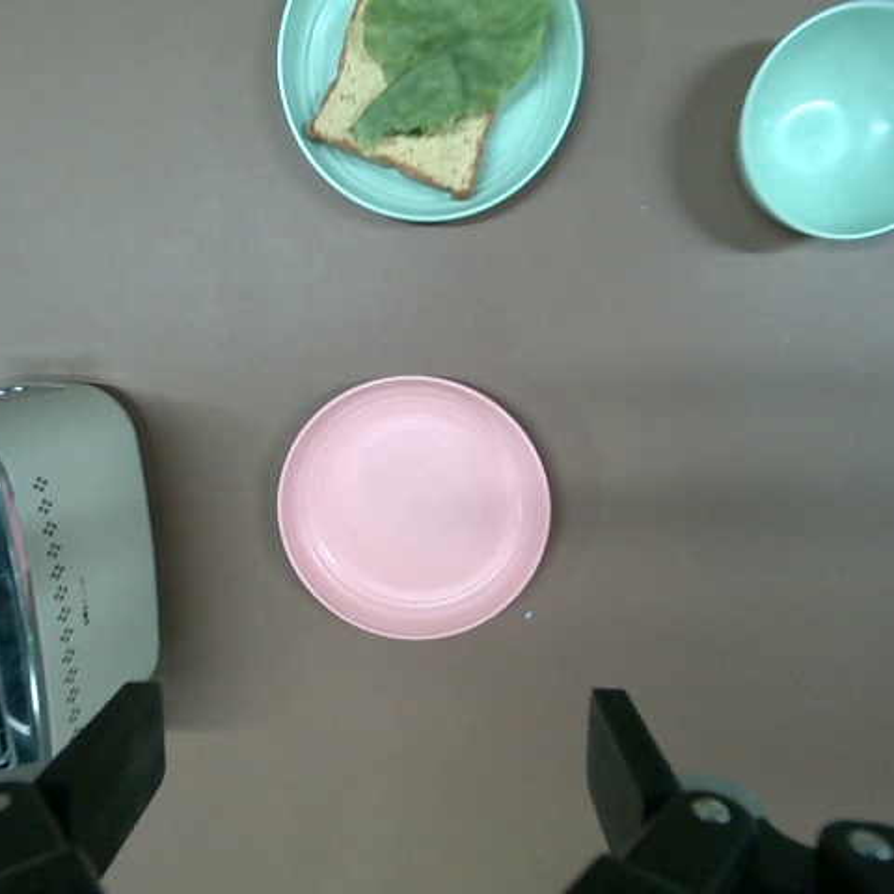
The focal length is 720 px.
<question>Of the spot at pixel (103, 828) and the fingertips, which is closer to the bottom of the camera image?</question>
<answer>the spot at pixel (103, 828)</answer>
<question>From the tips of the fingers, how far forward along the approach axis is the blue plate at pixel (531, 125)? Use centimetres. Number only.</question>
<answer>33.8</answer>
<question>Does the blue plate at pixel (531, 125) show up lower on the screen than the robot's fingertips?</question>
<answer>no</answer>
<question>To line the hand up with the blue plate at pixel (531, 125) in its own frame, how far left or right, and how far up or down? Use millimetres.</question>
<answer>82 to the right / 253 up</answer>
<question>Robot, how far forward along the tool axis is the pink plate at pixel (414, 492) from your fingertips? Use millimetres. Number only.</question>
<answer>381</answer>
